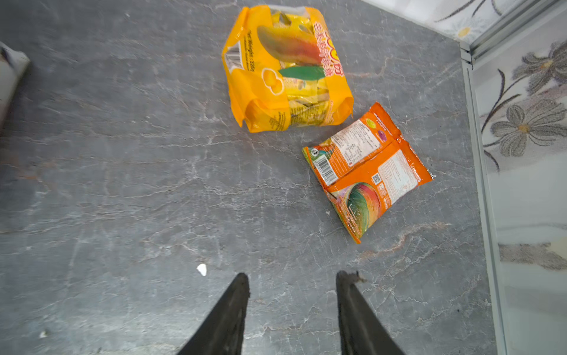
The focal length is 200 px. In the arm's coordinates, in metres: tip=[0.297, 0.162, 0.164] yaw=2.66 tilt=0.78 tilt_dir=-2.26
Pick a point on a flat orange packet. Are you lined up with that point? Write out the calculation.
Flat orange packet: at (368, 169)
Going straight down, the gripper lands at: (262, 255)
Error right in the picture ≈ 0.132 m
Error up in the picture ≈ 0.099 m
Picture right, in the arm's axes = (cos(yaw), sin(yaw)) = (cos(2.66), sin(2.66)) = (-0.886, 0.463)
Picture up, in the arm's axes = (-sin(yaw), cos(yaw)) = (-0.463, -0.886)
Move = error right * picture right + error up * picture up = 0.132 * (-0.886, 0.463) + 0.099 * (-0.463, -0.886) = (-0.163, -0.027) m
Target = tip + move = (0.297, 0.162) + (-0.163, -0.027) = (0.134, 0.135) m
Distance to move = sqrt((-0.163)^2 + (-0.027)^2) = 0.165 m
Lined up (within 0.02 m)? 0.165 >= 0.02, so no
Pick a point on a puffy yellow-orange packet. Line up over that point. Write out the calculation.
Puffy yellow-orange packet: at (285, 70)
Going straight down, the gripper lands at: (262, 255)
Error right in the picture ≈ 0.016 m
Error up in the picture ≈ 0.199 m
Picture right, in the arm's axes = (cos(yaw), sin(yaw)) = (cos(2.66), sin(2.66)) = (-0.886, 0.463)
Picture up, in the arm's axes = (-sin(yaw), cos(yaw)) = (-0.463, -0.886)
Move = error right * picture right + error up * picture up = 0.016 * (-0.886, 0.463) + 0.199 * (-0.463, -0.886) = (-0.106, -0.169) m
Target = tip + move = (0.297, 0.162) + (-0.106, -0.169) = (0.191, -0.007) m
Distance to move = sqrt((-0.106)^2 + (-0.169)^2) = 0.199 m
Lined up before the move (within 0.02 m)? 0.199 >= 0.02, so no
